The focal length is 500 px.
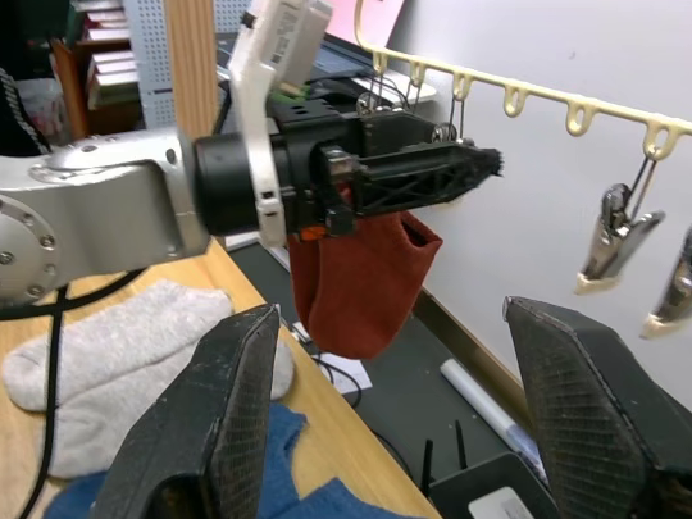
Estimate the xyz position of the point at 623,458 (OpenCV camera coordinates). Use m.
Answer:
(0.035, 0.025, 0.062)

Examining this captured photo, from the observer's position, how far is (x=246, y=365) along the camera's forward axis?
77 millimetres

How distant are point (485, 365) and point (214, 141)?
42.87 inches

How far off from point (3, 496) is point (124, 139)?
0.24 metres

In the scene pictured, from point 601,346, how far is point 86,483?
0.34 meters

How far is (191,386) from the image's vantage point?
2.82 inches

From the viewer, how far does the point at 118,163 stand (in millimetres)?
199

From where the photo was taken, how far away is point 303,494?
32.5cm

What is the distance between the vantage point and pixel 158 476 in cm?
5.9

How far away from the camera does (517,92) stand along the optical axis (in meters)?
0.23

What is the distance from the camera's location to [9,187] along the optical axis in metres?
0.18

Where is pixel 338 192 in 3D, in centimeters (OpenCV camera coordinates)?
(-0.3, -2.9, 21.8)

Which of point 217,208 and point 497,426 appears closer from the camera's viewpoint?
point 217,208

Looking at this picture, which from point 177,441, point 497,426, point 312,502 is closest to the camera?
point 177,441

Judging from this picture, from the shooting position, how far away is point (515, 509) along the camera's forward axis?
941 millimetres

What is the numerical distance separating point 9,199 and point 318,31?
0.14 metres

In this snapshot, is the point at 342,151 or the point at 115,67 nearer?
the point at 342,151

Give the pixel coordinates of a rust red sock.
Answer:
(359, 278)
